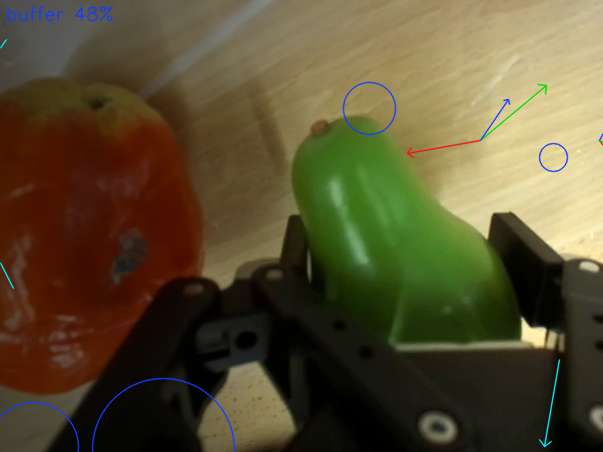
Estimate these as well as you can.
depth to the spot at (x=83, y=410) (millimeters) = 78
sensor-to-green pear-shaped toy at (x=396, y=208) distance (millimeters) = 123
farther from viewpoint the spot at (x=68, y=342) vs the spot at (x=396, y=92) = spot at (x=396, y=92)
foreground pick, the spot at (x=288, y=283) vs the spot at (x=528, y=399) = spot at (x=528, y=399)
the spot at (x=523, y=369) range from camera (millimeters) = 83
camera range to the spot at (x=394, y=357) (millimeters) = 79
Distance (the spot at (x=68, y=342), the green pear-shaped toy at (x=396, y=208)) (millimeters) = 90
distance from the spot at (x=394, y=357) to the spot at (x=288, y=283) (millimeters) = 36
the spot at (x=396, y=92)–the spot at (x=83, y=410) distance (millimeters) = 126
